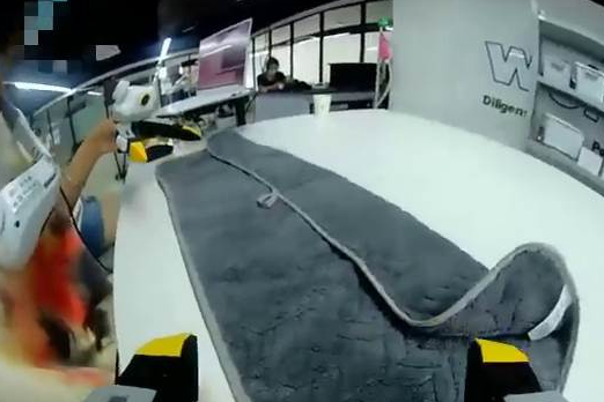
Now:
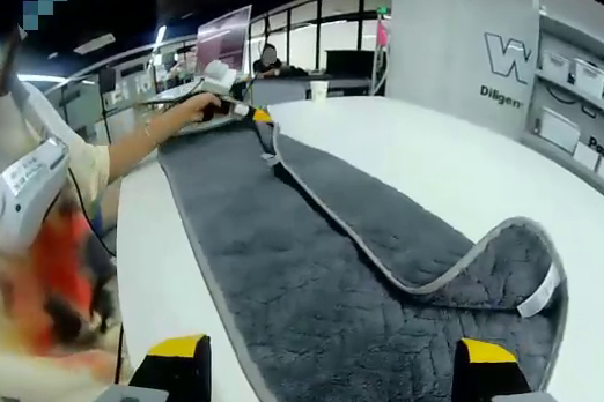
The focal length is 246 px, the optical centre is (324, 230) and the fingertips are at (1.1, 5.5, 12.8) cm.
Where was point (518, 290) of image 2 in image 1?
[529, 317]
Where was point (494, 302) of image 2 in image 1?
[502, 328]
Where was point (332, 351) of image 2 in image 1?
[329, 386]
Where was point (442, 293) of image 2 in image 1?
[448, 325]
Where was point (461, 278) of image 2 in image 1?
[468, 310]
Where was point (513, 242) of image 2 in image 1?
[526, 269]
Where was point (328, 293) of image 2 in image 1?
[326, 324]
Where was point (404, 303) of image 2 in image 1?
[407, 333]
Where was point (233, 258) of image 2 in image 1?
[227, 285]
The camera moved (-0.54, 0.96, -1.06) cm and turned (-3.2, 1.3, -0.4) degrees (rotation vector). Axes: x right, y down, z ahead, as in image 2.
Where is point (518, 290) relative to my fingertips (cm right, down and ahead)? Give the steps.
Match in image 1: (529, 317)
Lens distortion: too large to triangulate
Depth by eye ≈ 14.2 cm
Right of the camera ≈ 15.0 cm
Down from the camera ≈ 4.7 cm
Offset = (right, down, depth) − fingertips = (15.0, 4.7, 14.2) − (1.1, 5.5, 12.8) = (13.9, -0.8, 1.4) cm
Between the fingers? no
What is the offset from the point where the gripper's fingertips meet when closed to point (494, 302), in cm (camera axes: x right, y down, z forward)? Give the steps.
Match in image 1: (502, 328)
Lens distortion: too large to triangulate
Depth by eye ≈ 15.0 cm
Right of the camera ≈ 13.1 cm
Down from the camera ≈ 5.5 cm
Offset = (right, down, depth) − fingertips = (13.1, 5.5, 15.0) − (1.1, 5.5, 12.8) = (12.0, 0.0, 2.2) cm
Between the fingers? no
